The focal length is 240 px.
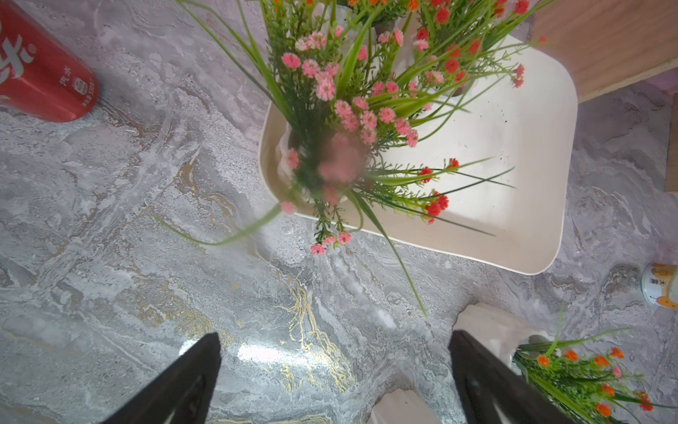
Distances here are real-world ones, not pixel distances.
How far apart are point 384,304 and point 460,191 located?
18.5 cm

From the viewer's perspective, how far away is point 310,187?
14.9 centimetres

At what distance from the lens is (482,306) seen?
33.1 cm

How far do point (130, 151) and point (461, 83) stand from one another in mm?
310

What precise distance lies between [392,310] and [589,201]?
407 mm

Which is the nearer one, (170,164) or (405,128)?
(405,128)

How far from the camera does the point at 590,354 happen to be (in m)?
0.402

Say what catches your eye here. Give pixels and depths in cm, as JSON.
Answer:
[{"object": "pink plant", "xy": [345, 110], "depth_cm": 13.0}]

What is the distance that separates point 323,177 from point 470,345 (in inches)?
3.94

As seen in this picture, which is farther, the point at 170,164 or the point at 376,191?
the point at 170,164

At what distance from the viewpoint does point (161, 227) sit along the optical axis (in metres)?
0.248

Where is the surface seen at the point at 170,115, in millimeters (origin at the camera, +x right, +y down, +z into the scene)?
(-178, -93, 255)

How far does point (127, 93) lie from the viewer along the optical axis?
0.805 feet

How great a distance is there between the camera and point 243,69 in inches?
10.84

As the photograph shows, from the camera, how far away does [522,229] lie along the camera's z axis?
335 mm

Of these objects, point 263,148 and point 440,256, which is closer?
point 263,148

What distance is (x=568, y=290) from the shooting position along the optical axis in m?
0.395

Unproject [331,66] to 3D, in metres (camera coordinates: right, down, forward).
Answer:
(-0.003, -0.074, 0.133)
